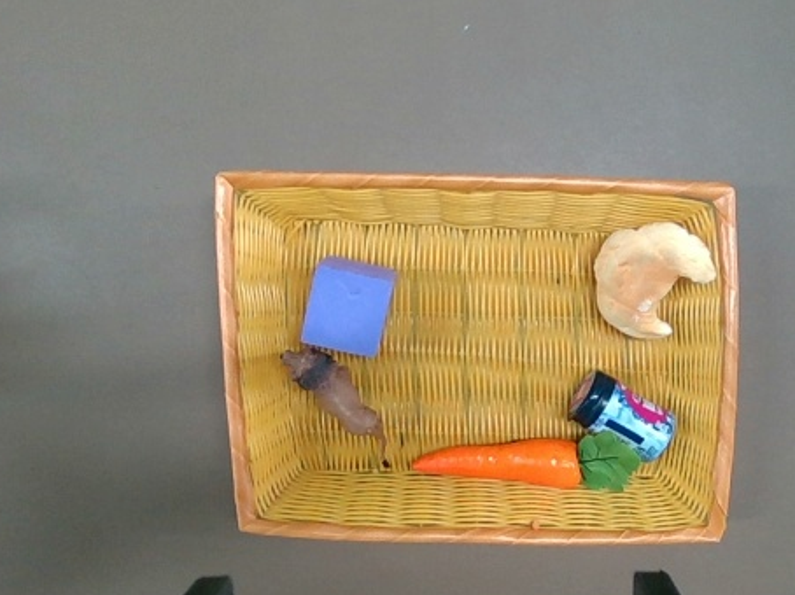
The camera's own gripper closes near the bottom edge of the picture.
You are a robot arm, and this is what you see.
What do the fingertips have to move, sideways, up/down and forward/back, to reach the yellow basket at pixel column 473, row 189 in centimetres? right 0.8 centimetres, up 12.9 centimetres and forward 36.1 centimetres
